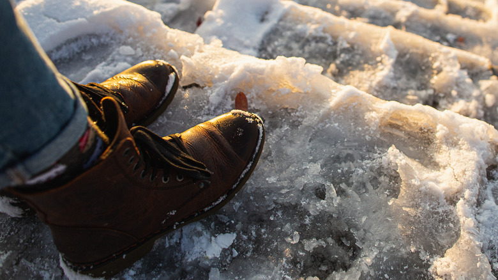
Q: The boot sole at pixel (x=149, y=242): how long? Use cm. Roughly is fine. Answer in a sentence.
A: The maximum extent of the boot sole at pixel (x=149, y=242) is roughly 27 cm.
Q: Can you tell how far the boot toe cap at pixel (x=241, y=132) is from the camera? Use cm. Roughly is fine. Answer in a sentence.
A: The distance from the camera to the boot toe cap at pixel (x=241, y=132) is 48 cm.
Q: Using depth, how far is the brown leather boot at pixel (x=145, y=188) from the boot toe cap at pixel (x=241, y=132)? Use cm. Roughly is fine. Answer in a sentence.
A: distance from the brown leather boot at pixel (x=145, y=188) to the boot toe cap at pixel (x=241, y=132) is roughly 15 cm
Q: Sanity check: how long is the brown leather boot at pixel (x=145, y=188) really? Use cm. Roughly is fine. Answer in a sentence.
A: The estimate for the length of the brown leather boot at pixel (x=145, y=188) is 27 cm.
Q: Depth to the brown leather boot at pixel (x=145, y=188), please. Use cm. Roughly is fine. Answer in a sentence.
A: The brown leather boot at pixel (x=145, y=188) is at a depth of 39 cm.
